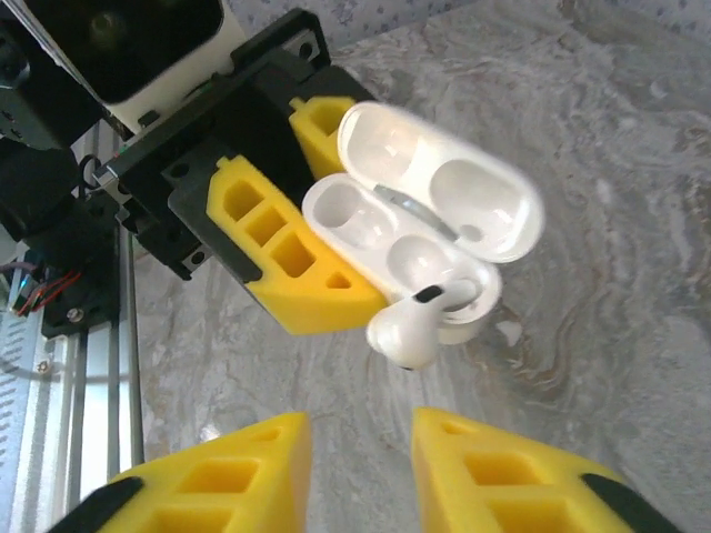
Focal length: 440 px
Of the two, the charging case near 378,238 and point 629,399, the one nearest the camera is the charging case near 378,238.
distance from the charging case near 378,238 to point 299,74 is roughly 7cm
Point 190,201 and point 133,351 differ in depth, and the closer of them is point 190,201.
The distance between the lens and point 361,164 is 11cm.
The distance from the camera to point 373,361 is 34cm.
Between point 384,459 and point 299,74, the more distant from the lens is point 384,459.
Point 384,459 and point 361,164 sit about 24cm from each other.
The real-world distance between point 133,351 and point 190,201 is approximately 31cm.
